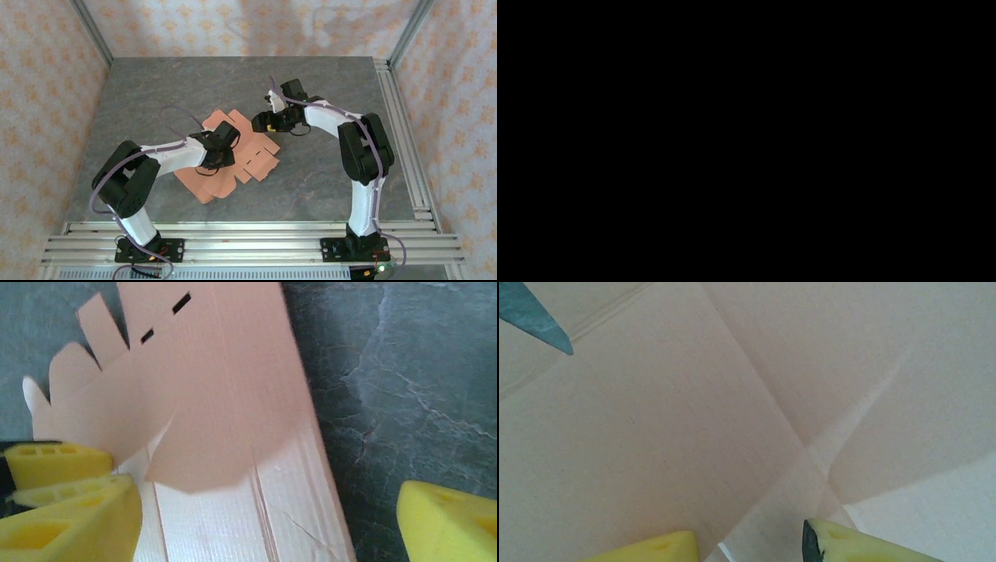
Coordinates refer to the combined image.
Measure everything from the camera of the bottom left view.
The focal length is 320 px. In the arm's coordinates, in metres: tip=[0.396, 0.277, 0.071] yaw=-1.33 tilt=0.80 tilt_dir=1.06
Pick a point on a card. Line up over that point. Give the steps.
Card: pixel (214, 345)
Spot straight below the gripper: (334, 469)
Error right in the picture ≈ -0.069 m
Error up in the picture ≈ 0.056 m
Picture right, in the arm's axes = (cos(yaw), sin(yaw)) = (cos(-1.33), sin(-1.33)) = (0.238, -0.971)
Picture up, in the arm's axes = (-sin(yaw), cos(yaw)) = (0.971, 0.238)
Move = error right × picture right + error up × picture up = -0.069 × (0.238, -0.971) + 0.056 × (0.971, 0.238) = (0.038, 0.080) m
Target = tip + move = (0.396, 0.277) + (0.038, 0.080) = (0.434, 0.357) m
Distance to move = √(0.038² + 0.080²) = 0.089 m
Lined up before moving (within 0.02 m)? 0.089 ≥ 0.02, so no
